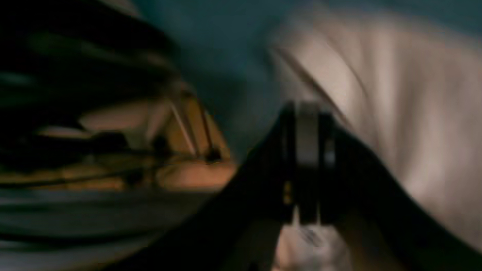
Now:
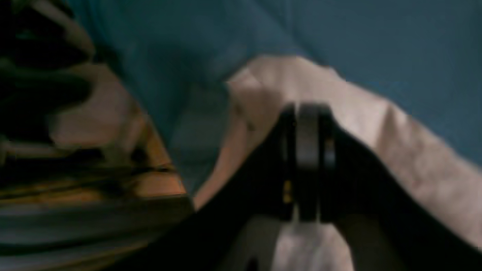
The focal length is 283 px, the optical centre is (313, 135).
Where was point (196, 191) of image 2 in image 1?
hidden
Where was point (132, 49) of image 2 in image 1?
[193, 32]
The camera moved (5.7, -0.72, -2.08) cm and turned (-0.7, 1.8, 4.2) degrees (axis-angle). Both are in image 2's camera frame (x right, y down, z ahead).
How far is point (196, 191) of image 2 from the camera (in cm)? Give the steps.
Same point in image 1: hidden, so can't triangulate
Estimated depth ≈ 24.7 cm
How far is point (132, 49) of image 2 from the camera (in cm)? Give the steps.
Same point in image 1: (193, 32)
Lens distortion: small
Corrected for the turn = (193, 32) rotated by (0.7, -1.8, -4.2) degrees = (174, 36)
Disparity in x = 174 - 132 = 42 px
Pixels from centre = 174 - 313 = -139 px
Depth = (focal length · move right - pixels from centre · move ahead) / disparity = (283 · 5.7 - (-139) · (-2.08)) / 42 = (1613.1 - 289.12) / 42 = 1323.98 / 42 = 31.5 cm
